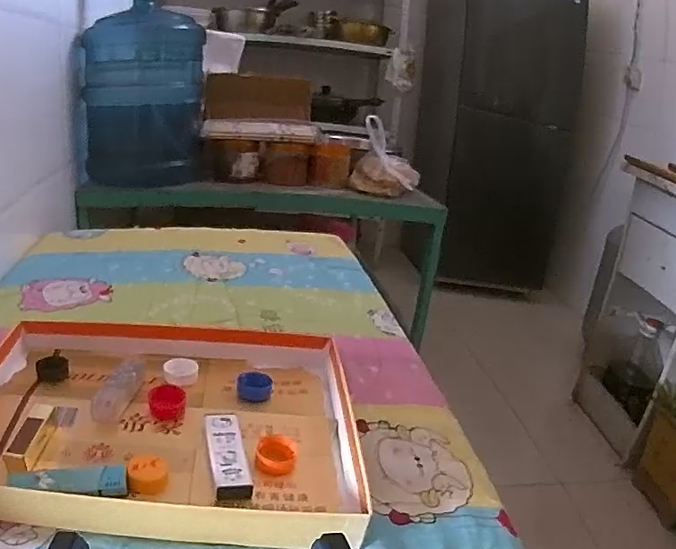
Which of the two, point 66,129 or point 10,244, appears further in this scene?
point 66,129

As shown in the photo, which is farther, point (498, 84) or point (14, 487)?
point (498, 84)

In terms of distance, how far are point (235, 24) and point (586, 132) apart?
1532 millimetres

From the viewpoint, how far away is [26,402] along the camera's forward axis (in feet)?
1.268

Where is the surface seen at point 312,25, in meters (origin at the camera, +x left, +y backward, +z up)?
(0.049, -2.202, 1.069)

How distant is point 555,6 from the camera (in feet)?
6.375

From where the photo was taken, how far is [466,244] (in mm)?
2264

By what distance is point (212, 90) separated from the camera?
1.208m

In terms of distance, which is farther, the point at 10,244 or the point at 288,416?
the point at 10,244

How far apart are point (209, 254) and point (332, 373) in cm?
36.6

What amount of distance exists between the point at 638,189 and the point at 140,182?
1.274 m

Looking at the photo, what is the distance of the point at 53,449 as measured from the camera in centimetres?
34.6

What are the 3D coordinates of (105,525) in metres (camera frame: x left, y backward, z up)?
(0.136, -0.282, -0.147)

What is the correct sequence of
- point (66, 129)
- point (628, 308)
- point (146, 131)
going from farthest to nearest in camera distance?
point (628, 308) > point (146, 131) > point (66, 129)

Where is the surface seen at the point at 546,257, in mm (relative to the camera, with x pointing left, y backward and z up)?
(-937, -2363, 114)

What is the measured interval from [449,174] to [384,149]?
959mm

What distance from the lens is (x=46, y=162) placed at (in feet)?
2.847

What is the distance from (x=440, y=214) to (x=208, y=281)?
703mm

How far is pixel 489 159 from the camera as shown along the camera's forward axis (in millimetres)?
2153

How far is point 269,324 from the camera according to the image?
1.955 ft

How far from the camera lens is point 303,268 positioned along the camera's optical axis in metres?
0.777

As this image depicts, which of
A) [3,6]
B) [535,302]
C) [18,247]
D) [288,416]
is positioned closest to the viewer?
[288,416]

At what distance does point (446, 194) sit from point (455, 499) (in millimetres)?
1895
